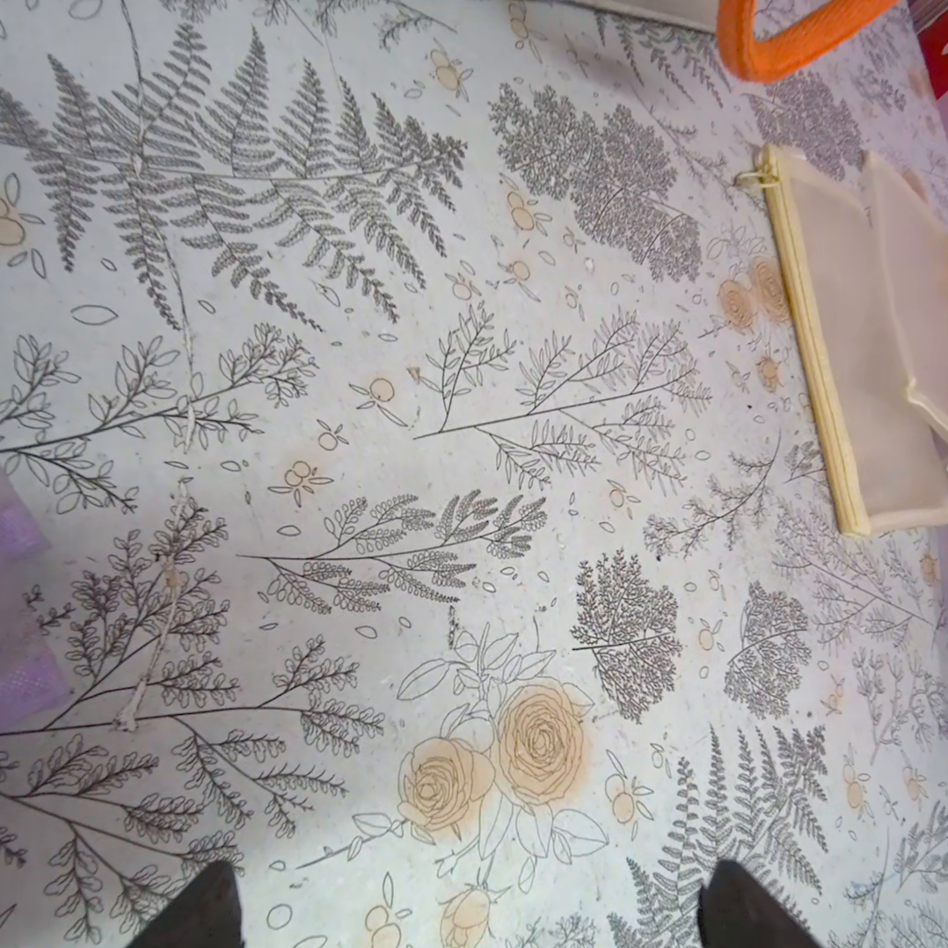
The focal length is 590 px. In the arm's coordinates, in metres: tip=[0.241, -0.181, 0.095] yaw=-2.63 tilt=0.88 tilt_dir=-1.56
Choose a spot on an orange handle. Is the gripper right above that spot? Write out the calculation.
Orange handle: at (762, 60)
Going straight down, the gripper lands at: (330, 815)
Gap right in the picture ~ 0.131 m
Gap up in the picture ~ 0.257 m
Picture right, in the arm's axes = (cos(yaw), sin(yaw)) = (cos(-2.63), sin(-2.63)) = (-0.872, -0.490)
Picture up, in the arm's axes = (-sin(yaw), cos(yaw)) = (0.490, -0.872)
Move = gap right * picture right + gap up * picture up = 0.131 * (-0.872, -0.490) + 0.257 * (0.490, -0.872) = (0.012, -0.288) m
Target = tip + move = (0.241, -0.181) + (0.012, -0.288) = (0.253, -0.469) m
Length of the move = sqrt(0.012**2 + (-0.288)**2) = 0.288 m
Lined up (within 0.02 m)? 0.288 >= 0.02, so no
